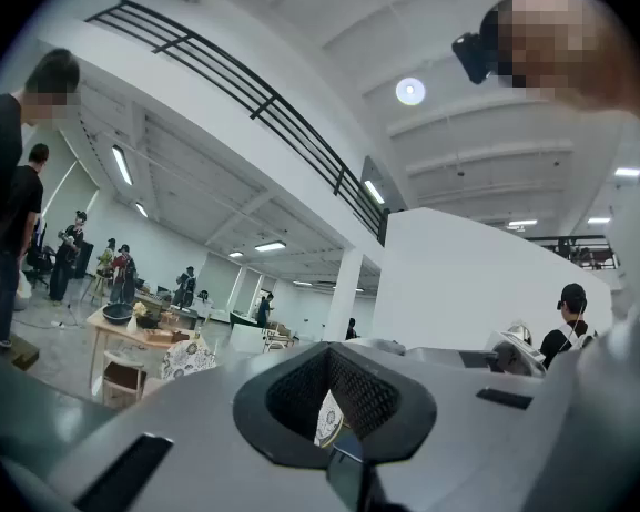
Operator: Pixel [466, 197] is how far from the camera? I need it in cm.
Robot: 450.2
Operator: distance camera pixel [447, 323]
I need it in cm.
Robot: 204.5
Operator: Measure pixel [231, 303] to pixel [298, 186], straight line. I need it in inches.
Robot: 208.3
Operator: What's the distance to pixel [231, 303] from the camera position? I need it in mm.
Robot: 5454
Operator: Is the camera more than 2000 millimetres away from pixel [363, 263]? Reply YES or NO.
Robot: YES
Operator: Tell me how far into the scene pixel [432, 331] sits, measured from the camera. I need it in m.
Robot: 2.126
